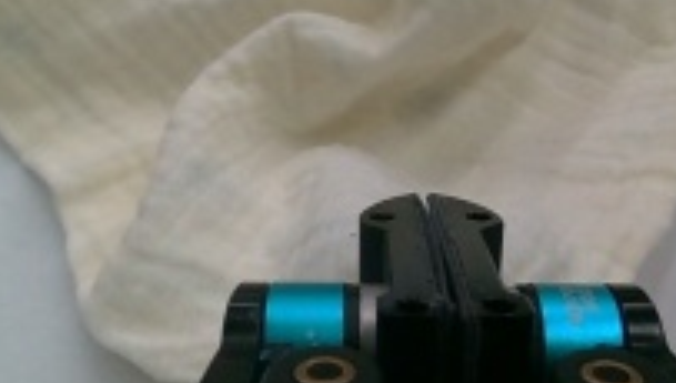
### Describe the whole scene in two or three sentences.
A loosely crumpled, cream-coloured cloth fills most of the view, with a plain pale surface showing at its edges. At the bottom is a black gripper with its two jaws close together and a shiny blue part on each side. The image is somewhat blurry.

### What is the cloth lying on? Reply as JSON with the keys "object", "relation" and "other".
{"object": "cloth", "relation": "on", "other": "pale surface"}

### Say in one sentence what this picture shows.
A black gripper with bright blue parts is in front of a crumpled cream cloth.

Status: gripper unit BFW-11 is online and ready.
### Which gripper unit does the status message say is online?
BFW-11

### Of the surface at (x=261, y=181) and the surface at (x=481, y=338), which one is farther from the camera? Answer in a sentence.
I think the surface at (x=261, y=181).

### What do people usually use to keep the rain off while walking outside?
An umbrella

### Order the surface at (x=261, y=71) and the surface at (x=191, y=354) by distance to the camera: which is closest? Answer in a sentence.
It looks like the surface at (x=191, y=354) is nearer.

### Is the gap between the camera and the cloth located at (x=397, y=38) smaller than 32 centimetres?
yep

